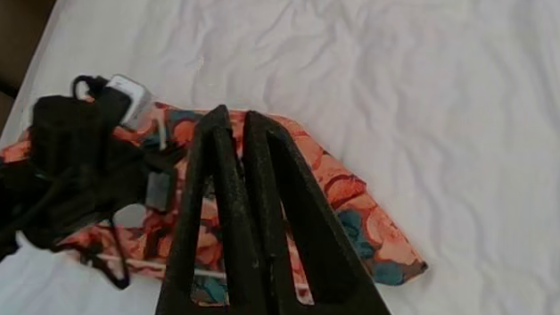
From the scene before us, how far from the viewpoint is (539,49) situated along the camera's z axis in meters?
0.75

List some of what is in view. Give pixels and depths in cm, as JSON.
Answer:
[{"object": "shirt", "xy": [364, 227], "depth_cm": 72.3}]

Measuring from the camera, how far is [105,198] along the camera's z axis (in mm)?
515

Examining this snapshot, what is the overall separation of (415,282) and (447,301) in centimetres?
3.9

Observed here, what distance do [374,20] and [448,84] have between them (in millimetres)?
143

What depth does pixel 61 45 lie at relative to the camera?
38.32 inches

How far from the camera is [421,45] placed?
0.80 m

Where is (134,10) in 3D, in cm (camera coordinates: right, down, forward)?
(-25.4, -25.5, 95.9)

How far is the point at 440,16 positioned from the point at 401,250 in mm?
324

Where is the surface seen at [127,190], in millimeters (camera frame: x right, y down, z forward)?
(-148, 32, 538)

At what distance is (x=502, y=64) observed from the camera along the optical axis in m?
0.76

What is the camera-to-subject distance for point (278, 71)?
2.775 ft

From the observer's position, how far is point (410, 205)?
733 millimetres

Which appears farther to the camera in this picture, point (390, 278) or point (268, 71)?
point (268, 71)

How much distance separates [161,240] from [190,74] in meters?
0.27

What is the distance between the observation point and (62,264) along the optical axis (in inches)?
32.79
